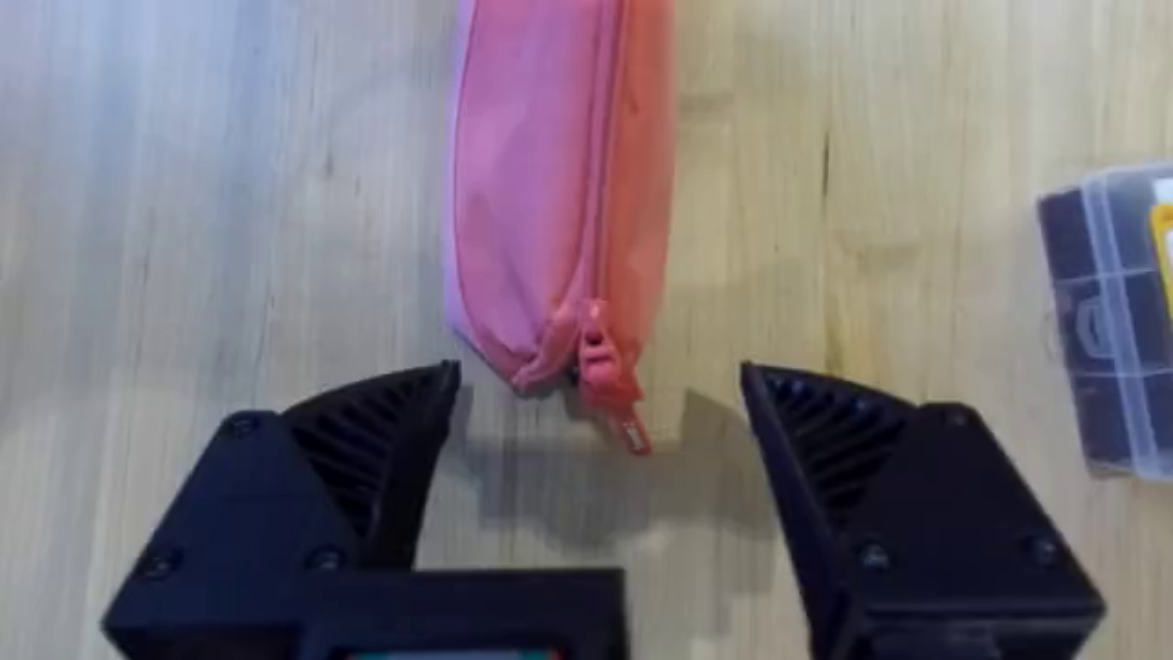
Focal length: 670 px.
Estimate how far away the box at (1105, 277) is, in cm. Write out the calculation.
Actual size ≈ 13.5 cm
Edge pixels: (1105, 171), (1105, 472)
Size in the image = 472 - 171 = 301 px
Depth = focal length · actual size / size in the image = 670 · 13.5 / 301 = 30.0 cm
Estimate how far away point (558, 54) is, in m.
0.197
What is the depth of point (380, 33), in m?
0.275
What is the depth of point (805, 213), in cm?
29.8
